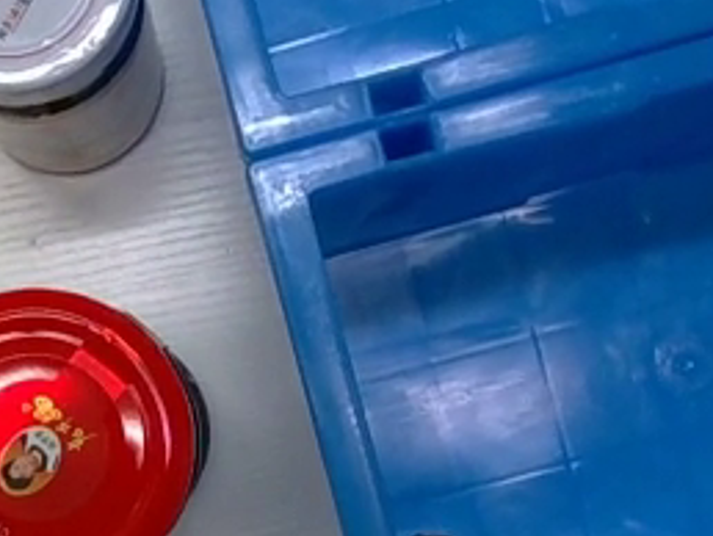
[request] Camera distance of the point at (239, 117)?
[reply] 25.2 centimeters
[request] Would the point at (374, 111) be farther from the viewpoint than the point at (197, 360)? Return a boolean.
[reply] false
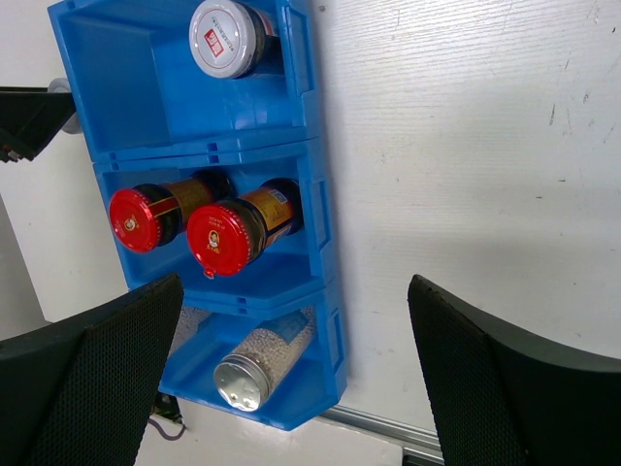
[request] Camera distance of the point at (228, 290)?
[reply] 39.5 centimeters
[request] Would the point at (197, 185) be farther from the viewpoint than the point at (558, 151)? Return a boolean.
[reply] true
